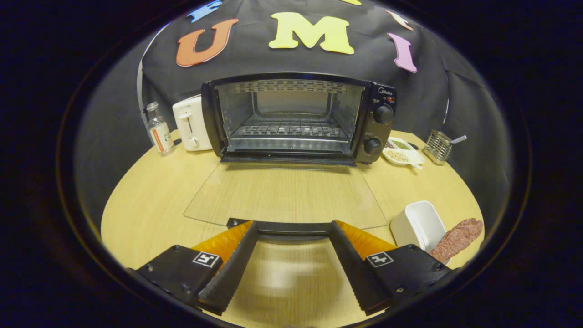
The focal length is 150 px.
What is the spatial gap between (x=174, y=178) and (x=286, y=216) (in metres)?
0.280

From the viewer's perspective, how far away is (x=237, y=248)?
0.088 metres

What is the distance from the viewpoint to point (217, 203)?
212 millimetres

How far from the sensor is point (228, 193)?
234mm

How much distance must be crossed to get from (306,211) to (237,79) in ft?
0.873

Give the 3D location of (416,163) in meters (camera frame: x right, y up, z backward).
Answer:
(0.341, 0.008, -0.305)

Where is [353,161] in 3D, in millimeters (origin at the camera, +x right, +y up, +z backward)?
(117, 11, -284)

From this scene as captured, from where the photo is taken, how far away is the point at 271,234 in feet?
0.492

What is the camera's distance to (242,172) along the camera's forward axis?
0.944ft

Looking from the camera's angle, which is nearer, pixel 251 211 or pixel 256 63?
pixel 251 211

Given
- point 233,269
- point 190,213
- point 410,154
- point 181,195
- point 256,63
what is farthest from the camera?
point 256,63

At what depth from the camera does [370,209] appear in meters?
0.207

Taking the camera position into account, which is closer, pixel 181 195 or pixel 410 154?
pixel 181 195

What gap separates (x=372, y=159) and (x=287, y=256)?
0.264 metres

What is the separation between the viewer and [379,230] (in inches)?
6.71

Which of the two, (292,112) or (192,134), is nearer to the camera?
(192,134)

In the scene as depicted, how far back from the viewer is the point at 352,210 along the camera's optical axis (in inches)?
8.26

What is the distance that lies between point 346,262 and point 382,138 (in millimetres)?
256

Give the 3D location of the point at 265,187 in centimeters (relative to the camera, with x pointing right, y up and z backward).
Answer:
(-5.4, -4.2, -25.5)

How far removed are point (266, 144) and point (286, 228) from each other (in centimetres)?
20.8

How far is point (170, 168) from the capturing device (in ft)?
0.933

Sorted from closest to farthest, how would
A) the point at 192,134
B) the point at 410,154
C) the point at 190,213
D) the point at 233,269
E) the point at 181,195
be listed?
the point at 233,269, the point at 190,213, the point at 181,195, the point at 192,134, the point at 410,154

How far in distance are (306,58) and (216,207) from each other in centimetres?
62.5
